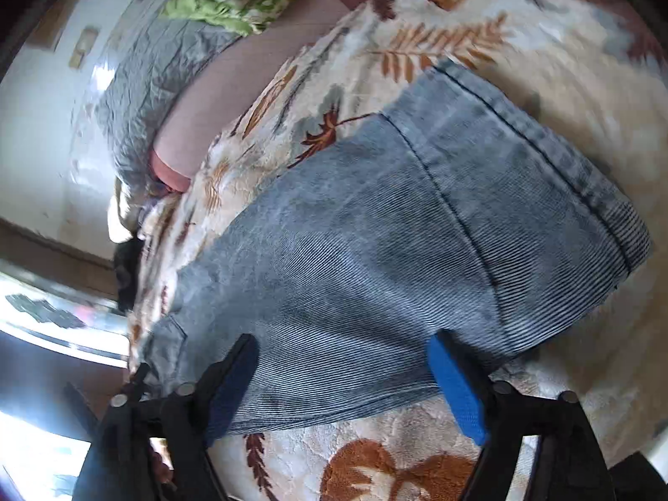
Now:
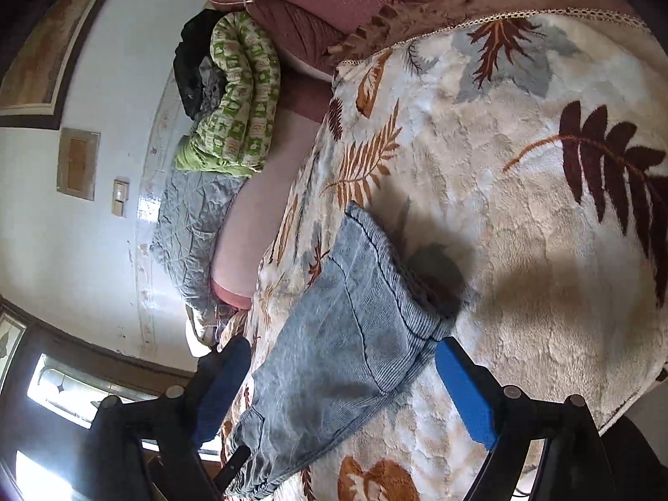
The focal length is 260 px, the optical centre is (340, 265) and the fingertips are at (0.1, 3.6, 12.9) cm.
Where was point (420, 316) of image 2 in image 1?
[643, 231]
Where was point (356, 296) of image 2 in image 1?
[453, 174]
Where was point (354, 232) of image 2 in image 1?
[444, 93]
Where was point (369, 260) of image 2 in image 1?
[483, 131]
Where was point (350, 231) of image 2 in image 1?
[436, 90]
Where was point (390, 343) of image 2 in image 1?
[558, 268]
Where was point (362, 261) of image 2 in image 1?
[463, 130]
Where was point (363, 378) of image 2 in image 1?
[466, 318]
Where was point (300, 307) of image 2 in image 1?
[291, 177]
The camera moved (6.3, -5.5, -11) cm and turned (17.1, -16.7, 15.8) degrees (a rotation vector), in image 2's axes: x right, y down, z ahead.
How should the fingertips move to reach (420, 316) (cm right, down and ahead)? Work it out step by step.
Same point in image 1: (643, 231)
Lens distortion: too large to triangulate
Estimated depth ≈ 13.7 cm
Right of the camera ≈ 4.4 cm
Down from the camera ≈ 2.8 cm
Offset = (right, down, depth) − fingertips = (4.4, 2.8, 13.7) − (0.1, 3.6, 12.9) = (4.3, -0.8, 0.8) cm
Would the fingertips close on that exact spot? maybe
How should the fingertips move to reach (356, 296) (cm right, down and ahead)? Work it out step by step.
Same point in image 1: (453, 174)
Lens distortion: large, but it mostly cancels out here
Corrected for the turn = (453, 174) rotated by (-17.1, 16.7, -15.8) degrees = (521, 206)
Disparity in x = 521 − 356 = 165 px
Pixels from centre = 521 − 340 = 181 px
Depth = (focal length × move right − pixels from centre × move ahead) / disparity = (260 × 6.3 − 181 × (-11)) / 165 = (1638 − (-1991)) / 165 = 3629 / 165 = 22.0 cm
Right of the camera = (x − centre x) × depth / focal length = (356 − 340) × 22.0 / 260 = 1.4 cm
Down from the camera = (y − centre y) × depth / focal length = (296 − 265) × 22.0 / 260 = 2.6 cm
Offset = (right, down, depth) − fingertips = (1.4, 2.6, 22.0) − (0.1, 3.6, 12.9) = (1.3, -1.0, 9.1) cm
Would the fingertips close on that exact spot? no
